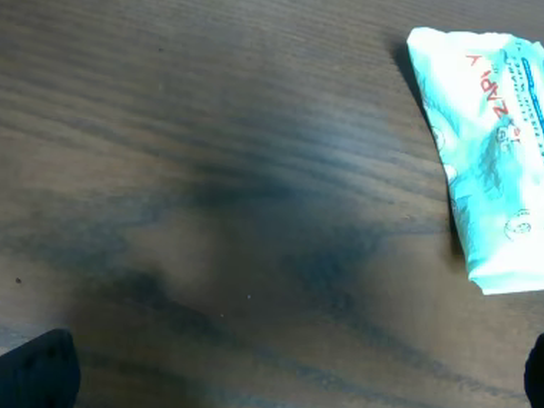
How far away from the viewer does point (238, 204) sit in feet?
0.630

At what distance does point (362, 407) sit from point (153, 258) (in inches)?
3.86

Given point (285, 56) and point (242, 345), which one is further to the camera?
point (285, 56)

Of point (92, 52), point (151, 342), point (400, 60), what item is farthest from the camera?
point (400, 60)

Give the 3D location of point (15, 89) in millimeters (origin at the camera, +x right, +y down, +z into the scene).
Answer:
(-102, -46, 189)

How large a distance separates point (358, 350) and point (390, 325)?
17 mm

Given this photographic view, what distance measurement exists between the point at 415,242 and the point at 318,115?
0.072m

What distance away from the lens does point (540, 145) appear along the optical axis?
0.183 m

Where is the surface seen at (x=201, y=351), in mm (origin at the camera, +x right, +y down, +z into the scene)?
(-26, 54, 173)

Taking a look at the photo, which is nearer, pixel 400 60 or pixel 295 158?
pixel 295 158

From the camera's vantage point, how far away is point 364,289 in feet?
0.626

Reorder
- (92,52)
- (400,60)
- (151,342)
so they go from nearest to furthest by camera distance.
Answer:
1. (151,342)
2. (92,52)
3. (400,60)

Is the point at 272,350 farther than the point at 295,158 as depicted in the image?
No

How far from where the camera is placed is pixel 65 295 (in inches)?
6.72

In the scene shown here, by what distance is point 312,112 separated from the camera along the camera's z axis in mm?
211

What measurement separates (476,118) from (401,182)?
4.2 centimetres

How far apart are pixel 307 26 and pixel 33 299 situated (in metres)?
0.167

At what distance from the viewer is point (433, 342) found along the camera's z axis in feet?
0.622

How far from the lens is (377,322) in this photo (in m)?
0.188

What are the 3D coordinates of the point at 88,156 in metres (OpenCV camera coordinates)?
(-0.072, -0.019, 0.187)

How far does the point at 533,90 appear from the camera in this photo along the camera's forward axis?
0.190m

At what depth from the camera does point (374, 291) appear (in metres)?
0.191
